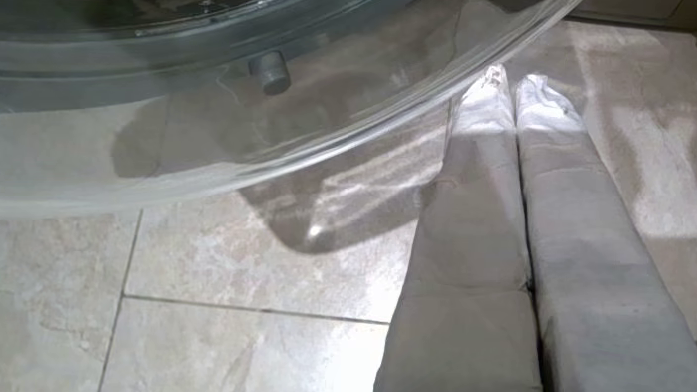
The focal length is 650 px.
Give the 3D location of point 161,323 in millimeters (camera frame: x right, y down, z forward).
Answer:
(-200, 138, 761)

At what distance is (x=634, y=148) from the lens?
0.734 metres

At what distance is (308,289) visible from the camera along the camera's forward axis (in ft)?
2.456

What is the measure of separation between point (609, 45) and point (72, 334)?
27.82 inches

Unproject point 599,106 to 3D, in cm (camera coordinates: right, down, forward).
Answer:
(30.4, -10.8, 75.1)

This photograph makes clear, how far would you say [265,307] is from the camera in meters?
0.750

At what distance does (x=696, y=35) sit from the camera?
29.57 inches

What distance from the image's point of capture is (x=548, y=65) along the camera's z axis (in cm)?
76.9

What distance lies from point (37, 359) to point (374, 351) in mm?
362

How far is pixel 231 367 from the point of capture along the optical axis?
2.429 feet

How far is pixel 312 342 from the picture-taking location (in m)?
0.735

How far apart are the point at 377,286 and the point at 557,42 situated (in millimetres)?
371

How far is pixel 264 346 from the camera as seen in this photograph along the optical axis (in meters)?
0.740

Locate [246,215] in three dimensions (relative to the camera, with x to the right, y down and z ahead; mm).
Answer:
(-115, 22, 777)

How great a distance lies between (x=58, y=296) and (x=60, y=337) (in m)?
0.044

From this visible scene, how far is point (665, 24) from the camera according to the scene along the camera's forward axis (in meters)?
0.735

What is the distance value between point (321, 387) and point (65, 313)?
0.965 ft

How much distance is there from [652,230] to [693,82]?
7.87 inches
